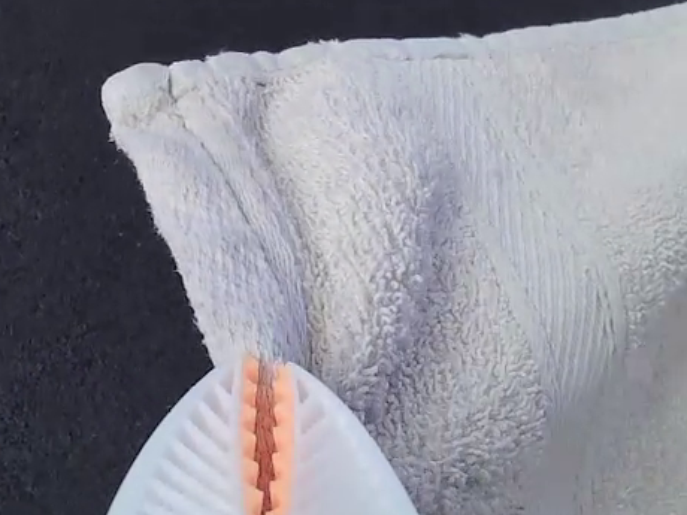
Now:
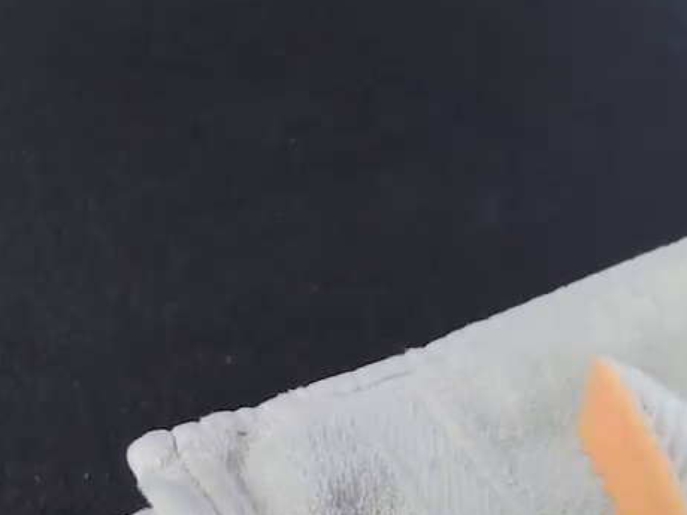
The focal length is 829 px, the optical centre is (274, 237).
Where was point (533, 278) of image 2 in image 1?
out of view
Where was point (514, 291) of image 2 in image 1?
out of view
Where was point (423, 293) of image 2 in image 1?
out of view
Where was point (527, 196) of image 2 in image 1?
out of view
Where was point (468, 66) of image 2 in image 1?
out of view
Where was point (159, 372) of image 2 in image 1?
out of view
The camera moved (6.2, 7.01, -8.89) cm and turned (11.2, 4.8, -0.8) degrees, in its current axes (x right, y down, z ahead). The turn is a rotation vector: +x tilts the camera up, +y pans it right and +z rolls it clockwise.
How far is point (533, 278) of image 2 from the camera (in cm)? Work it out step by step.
In image 1: out of view, so can't triangulate
Depth ~ 26.9 cm
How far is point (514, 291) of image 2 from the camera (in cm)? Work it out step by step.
In image 1: out of view, so can't triangulate
Depth ~ 26.4 cm
